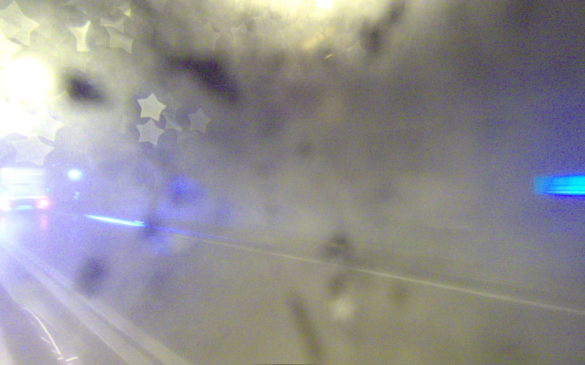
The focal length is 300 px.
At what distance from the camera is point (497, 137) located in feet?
17.6

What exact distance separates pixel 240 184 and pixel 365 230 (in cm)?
467

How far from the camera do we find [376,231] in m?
6.68

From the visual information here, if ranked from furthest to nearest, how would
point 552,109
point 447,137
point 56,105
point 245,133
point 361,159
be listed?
point 56,105 → point 245,133 → point 361,159 → point 447,137 → point 552,109

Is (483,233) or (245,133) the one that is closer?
(483,233)

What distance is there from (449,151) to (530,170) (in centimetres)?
130

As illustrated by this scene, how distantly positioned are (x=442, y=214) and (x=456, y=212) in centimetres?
24

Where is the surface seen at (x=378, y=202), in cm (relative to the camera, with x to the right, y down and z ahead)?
(203, 46, 678)

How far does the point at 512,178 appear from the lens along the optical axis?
523cm

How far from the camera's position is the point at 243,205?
980 cm

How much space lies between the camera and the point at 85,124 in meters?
15.5

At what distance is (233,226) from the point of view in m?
9.89

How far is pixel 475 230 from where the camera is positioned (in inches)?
215

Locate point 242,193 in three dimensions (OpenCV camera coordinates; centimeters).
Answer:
(-150, 38, 991)

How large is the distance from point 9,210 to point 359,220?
19182mm

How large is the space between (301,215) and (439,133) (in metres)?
3.84

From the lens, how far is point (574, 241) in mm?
4626

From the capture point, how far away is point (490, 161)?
17.9 ft

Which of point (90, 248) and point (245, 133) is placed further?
point (245, 133)

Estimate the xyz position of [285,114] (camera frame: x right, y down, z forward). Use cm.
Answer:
(-7, -183, 852)

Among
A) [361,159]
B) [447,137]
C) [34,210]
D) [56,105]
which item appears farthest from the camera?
[34,210]

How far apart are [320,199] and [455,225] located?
3.17 metres
